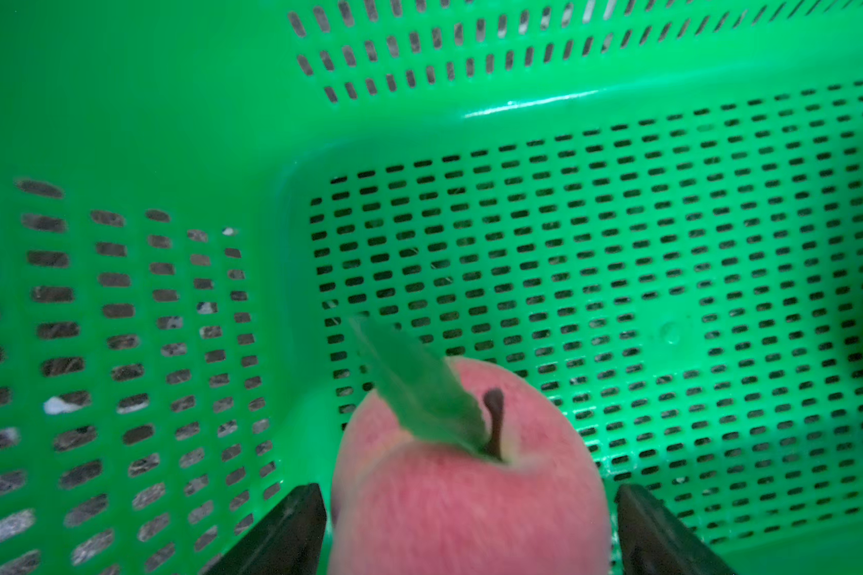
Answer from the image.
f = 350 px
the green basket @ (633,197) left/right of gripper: right
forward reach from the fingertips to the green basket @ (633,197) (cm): 8.5
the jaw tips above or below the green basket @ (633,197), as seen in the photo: below
